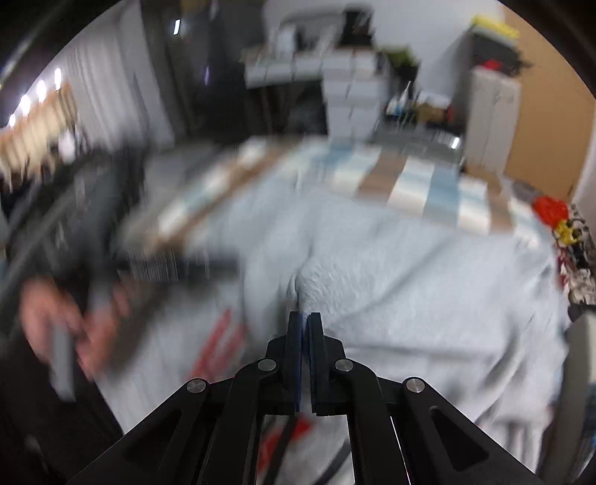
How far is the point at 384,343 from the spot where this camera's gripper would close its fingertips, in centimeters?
7.8

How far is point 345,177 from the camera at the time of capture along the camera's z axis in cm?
39.5

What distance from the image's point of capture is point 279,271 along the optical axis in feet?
0.773

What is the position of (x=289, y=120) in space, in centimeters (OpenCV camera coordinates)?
(-9.3, -96.9, 141.9)

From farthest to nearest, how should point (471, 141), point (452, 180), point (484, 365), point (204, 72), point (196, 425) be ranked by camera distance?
point (204, 72) → point (471, 141) → point (452, 180) → point (484, 365) → point (196, 425)

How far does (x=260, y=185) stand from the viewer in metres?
0.387

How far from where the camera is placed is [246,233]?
30.1 centimetres

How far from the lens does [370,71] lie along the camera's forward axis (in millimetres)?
925

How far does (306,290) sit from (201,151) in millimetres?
2227

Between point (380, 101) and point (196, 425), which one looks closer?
point (196, 425)

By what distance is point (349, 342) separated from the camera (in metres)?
0.168

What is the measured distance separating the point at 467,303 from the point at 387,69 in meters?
1.496

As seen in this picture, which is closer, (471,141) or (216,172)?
(216,172)

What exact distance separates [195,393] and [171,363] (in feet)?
0.560

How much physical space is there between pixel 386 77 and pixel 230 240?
140.9 centimetres

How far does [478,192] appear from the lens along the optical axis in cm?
34.6

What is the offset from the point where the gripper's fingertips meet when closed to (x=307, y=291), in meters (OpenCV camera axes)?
(0.002, -0.008, 0.067)

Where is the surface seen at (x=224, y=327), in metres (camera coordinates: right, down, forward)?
(-0.077, 0.068, 0.209)

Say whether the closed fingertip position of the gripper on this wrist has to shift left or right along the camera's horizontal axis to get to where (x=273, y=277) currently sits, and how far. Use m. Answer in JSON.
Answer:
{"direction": "left", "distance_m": 0.031}

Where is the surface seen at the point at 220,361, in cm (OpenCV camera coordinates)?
(-7.5, 9.4, 18.6)

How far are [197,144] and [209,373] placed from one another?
2466 millimetres

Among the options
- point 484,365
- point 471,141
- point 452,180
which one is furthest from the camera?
point 471,141

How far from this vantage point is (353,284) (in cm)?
19.8

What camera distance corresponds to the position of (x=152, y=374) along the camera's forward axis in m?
0.180

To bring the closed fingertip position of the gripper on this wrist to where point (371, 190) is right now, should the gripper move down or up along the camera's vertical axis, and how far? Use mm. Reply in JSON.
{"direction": "up", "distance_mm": 148}

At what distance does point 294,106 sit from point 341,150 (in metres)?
1.324

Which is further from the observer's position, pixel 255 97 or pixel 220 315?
pixel 255 97
